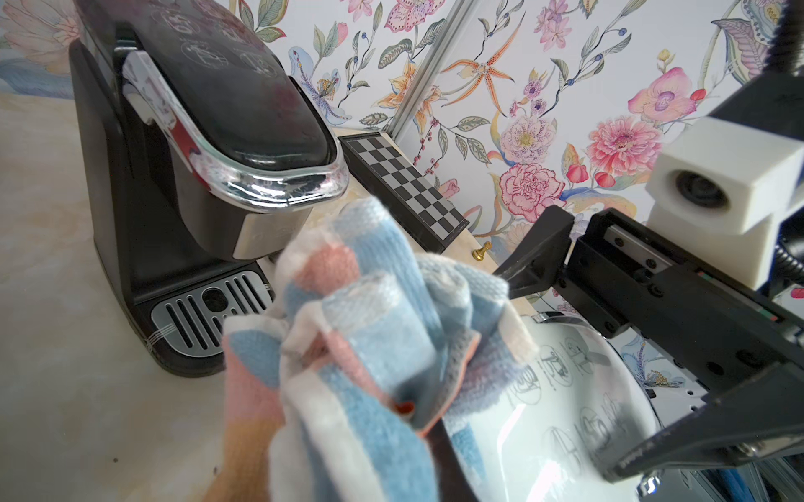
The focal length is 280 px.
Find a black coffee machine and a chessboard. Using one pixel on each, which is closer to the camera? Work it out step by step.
Black coffee machine: at (213, 157), depth ≈ 13.0 cm
Chessboard: at (392, 180), depth ≈ 60.5 cm
Depths: 13.0 < 60.5
Closer to the camera: black coffee machine
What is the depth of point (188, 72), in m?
0.143
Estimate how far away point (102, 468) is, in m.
0.203
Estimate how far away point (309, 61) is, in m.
0.569
